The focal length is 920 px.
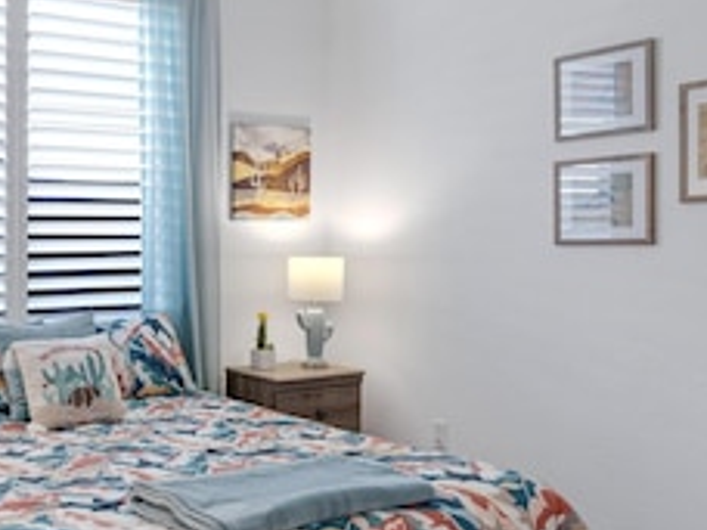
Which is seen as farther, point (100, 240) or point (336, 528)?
point (100, 240)

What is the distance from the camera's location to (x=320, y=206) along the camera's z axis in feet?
17.0

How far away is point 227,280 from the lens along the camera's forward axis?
15.8 ft

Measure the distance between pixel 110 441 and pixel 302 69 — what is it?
2690mm

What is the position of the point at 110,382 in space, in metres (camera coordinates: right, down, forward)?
(-0.95, 0.45, 3.46)

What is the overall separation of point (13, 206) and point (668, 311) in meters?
2.73

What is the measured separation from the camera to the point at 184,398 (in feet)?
12.8

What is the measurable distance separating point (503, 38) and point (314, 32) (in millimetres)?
1243

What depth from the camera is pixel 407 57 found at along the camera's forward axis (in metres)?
4.80

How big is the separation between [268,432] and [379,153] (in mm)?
2097

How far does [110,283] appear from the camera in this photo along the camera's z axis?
4286 mm

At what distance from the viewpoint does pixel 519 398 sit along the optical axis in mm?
4310

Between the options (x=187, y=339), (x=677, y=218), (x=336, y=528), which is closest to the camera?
(x=336, y=528)

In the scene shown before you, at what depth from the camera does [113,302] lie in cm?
431

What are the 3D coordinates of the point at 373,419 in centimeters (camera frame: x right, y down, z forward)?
(7, 82, 498)

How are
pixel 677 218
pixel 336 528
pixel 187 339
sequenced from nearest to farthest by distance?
pixel 336 528 → pixel 677 218 → pixel 187 339

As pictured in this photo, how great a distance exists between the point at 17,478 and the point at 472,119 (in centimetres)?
276

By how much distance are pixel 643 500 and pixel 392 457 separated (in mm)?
1401

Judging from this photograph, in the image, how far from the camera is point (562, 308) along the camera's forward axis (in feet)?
13.6

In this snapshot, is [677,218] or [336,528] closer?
[336,528]

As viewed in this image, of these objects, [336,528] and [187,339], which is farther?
[187,339]

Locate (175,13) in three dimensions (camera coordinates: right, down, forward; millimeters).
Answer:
(-896, -1243, 4462)

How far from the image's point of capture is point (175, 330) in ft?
14.4
